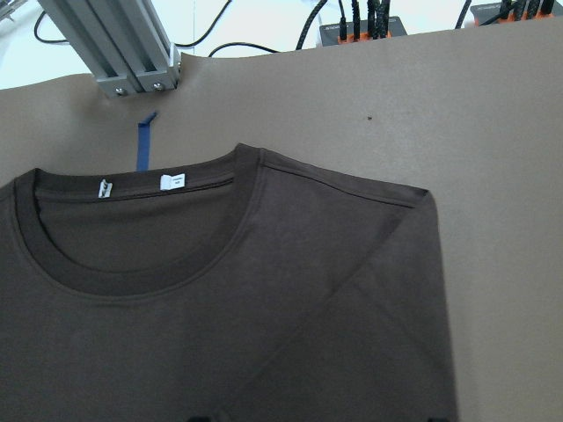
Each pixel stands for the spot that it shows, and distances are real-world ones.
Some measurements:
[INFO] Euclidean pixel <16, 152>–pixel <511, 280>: 40.0 centimeters.
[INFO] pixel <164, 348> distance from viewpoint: 27.5 centimeters.
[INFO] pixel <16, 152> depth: 34.7 centimeters.
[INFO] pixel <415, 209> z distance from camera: 29.5 centimeters.
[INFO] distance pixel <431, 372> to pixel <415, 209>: 11.0 centimeters.
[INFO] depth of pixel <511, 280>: 27.1 centimeters.
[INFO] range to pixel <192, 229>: 30.6 centimeters.
